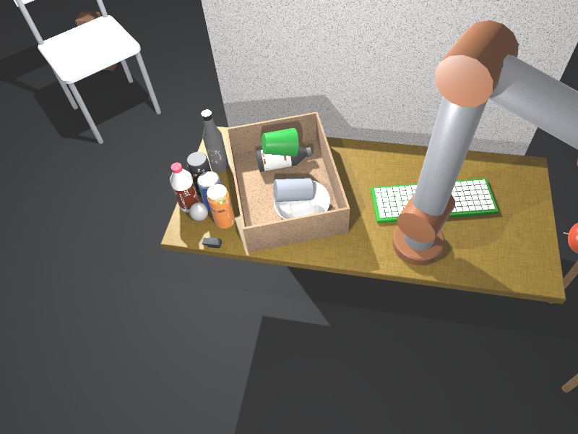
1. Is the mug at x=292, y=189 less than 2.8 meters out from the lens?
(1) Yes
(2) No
1
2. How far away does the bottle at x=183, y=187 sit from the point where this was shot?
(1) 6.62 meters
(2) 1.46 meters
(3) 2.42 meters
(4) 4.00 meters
2
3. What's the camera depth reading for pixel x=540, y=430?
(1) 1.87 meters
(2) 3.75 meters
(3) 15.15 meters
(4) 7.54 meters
1
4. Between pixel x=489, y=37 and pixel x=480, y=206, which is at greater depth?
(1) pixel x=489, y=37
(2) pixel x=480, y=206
2
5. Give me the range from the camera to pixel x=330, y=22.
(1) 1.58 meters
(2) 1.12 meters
1
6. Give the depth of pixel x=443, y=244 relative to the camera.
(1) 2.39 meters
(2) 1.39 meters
2
